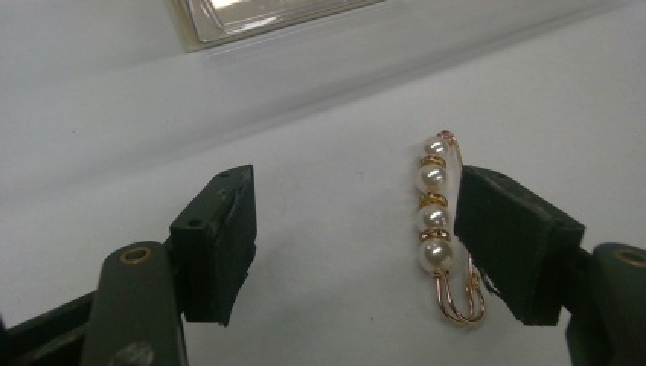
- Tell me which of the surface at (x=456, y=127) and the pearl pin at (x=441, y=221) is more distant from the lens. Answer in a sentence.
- I'd go with the surface at (x=456, y=127).
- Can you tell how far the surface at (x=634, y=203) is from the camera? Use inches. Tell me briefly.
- Somewhere near 4.9 in.
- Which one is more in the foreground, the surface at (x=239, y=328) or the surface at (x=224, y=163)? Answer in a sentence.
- The surface at (x=239, y=328) is in front.
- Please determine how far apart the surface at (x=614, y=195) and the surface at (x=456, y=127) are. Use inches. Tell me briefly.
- About 2.5 in apart.
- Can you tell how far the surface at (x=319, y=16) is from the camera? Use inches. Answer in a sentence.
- The depth is 7.5 in.
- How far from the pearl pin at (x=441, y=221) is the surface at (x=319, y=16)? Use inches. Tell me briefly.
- Roughly 5.6 in.
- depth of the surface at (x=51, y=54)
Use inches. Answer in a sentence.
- It's about 7.0 in away.
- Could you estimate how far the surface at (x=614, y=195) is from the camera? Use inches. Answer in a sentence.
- It's about 5.0 in away.
